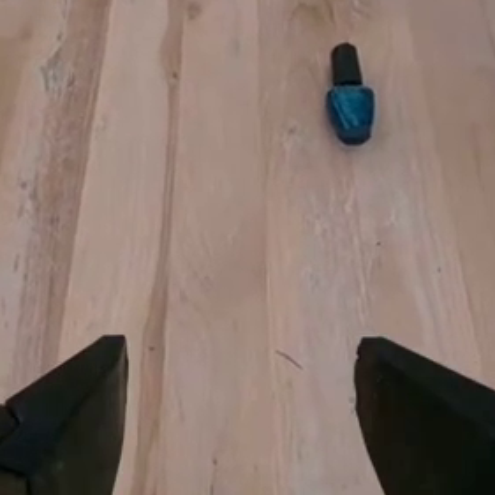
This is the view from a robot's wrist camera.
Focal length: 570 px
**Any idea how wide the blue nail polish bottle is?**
about 2.5 centimetres

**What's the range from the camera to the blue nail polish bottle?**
about 30.2 centimetres

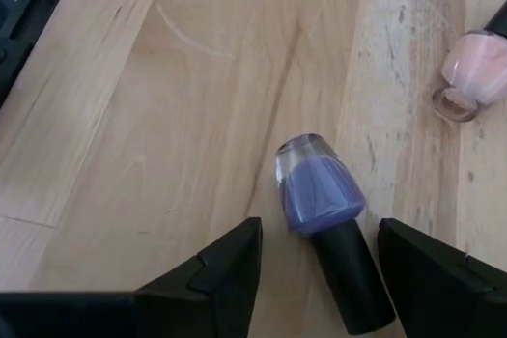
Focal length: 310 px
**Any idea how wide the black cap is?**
about 1.5 centimetres

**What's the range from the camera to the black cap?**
about 9.2 centimetres

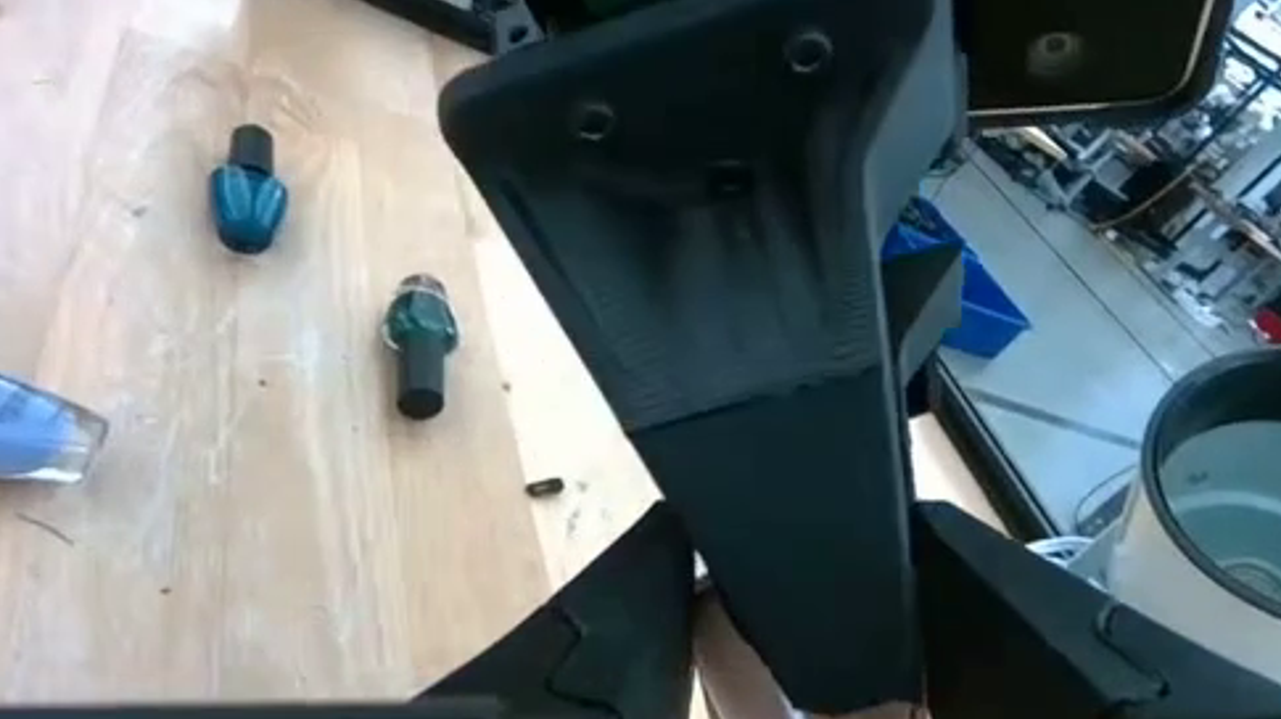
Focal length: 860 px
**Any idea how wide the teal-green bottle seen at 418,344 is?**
about 2.3 centimetres

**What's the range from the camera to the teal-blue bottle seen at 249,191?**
about 30.2 centimetres

